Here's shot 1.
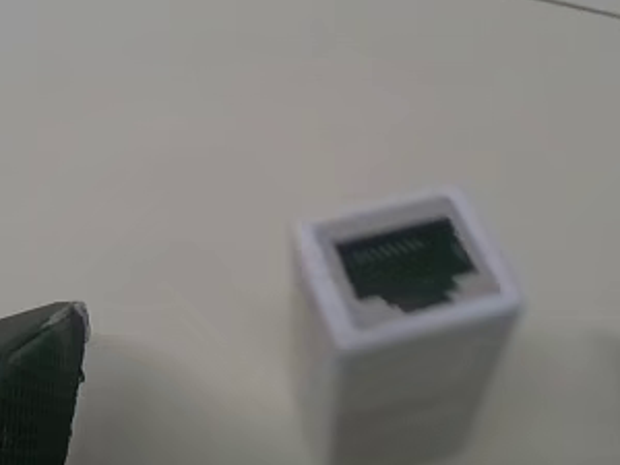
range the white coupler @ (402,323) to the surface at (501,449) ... 4 cm
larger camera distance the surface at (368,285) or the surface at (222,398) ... the surface at (222,398)
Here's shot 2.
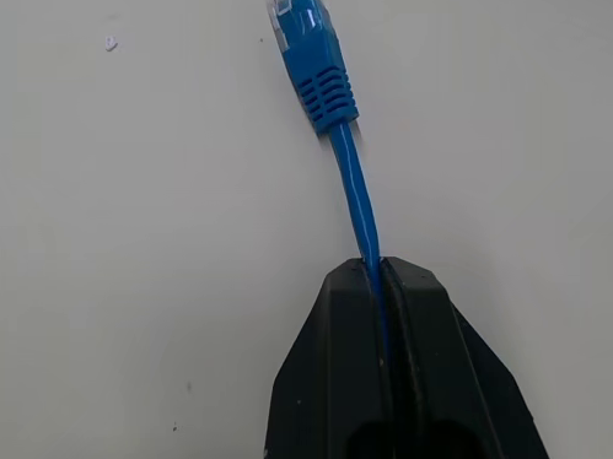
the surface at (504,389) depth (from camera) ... 6 cm
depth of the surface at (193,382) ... 10 cm
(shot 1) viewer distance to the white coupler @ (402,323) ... 9 cm
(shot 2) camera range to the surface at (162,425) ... 10 cm
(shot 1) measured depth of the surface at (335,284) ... 9 cm
